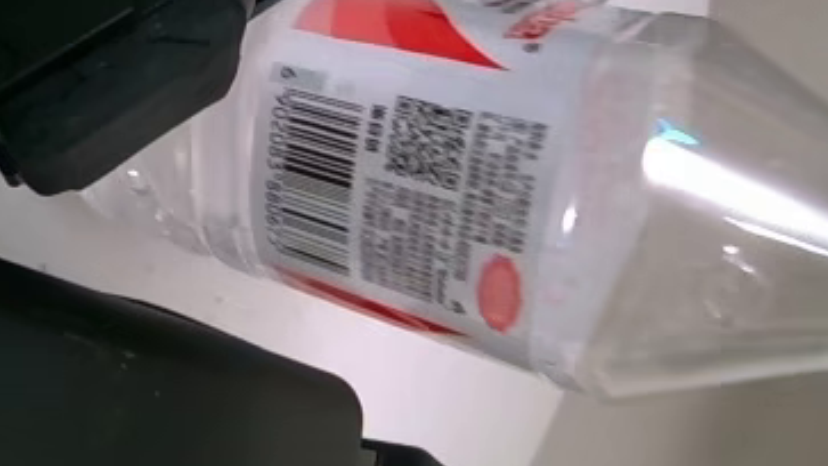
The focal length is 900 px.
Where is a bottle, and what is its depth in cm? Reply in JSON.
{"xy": [580, 220], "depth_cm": 11.7}
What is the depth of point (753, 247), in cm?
11.5
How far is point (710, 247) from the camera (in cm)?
11.6
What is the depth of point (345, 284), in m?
0.141
